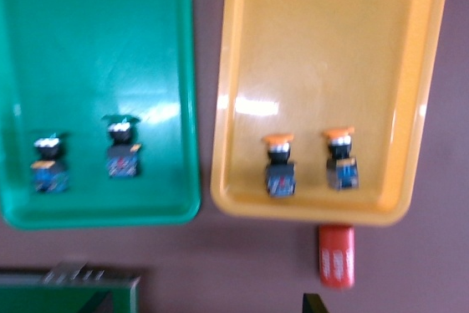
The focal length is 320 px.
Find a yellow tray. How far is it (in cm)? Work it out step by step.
Location: (319, 56)
Edges: (219, 88), (425, 105)
Size in the image = sqrt((425 - 219)**2 + (105 - 88)**2) = 207 px
Real size ~ 27.2 cm
Depth = focal length * real size / size in the image = 320 * 27.2 / 207 = 42.0 cm
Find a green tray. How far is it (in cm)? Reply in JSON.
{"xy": [74, 53], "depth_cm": 40.4}
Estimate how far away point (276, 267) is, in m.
0.46
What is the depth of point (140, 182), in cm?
43.3
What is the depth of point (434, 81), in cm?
42.9
